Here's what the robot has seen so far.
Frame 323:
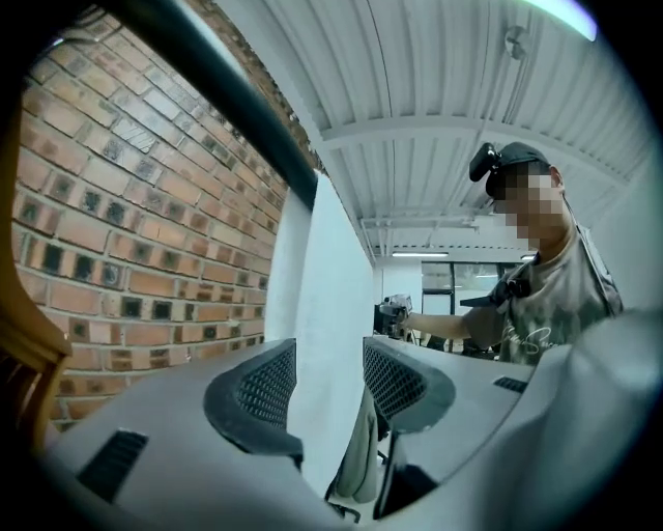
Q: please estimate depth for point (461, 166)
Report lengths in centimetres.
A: 127.4 cm
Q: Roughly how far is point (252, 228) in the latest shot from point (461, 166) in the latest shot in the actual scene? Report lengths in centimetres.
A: 213.0 cm
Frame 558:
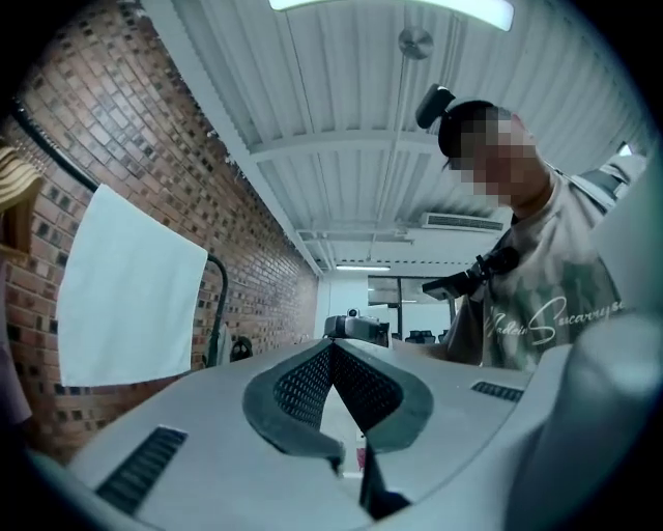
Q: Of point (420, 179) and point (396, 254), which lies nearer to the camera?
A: Point (420, 179)
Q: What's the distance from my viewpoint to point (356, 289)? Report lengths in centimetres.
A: 411.4 cm
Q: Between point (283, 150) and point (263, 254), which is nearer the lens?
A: Point (283, 150)
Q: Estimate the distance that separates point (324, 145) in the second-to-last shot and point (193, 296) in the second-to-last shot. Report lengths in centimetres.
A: 138.4 cm
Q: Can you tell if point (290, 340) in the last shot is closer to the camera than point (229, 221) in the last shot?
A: No
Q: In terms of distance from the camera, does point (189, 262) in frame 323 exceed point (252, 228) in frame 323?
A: No
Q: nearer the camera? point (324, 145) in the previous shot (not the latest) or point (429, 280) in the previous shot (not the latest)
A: Point (324, 145) in the previous shot (not the latest)
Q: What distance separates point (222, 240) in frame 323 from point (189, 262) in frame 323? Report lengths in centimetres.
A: 12.4 cm
